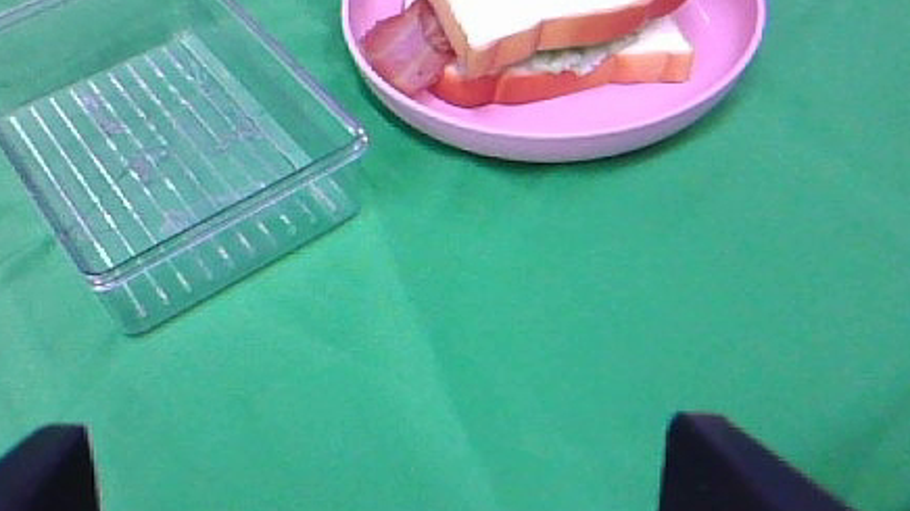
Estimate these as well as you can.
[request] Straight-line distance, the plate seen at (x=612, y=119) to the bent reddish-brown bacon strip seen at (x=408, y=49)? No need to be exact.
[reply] About 11 cm.
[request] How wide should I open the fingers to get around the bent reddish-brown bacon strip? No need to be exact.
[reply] Roughly 4 cm.
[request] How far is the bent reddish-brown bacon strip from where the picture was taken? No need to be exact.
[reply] Estimated at 51 cm.
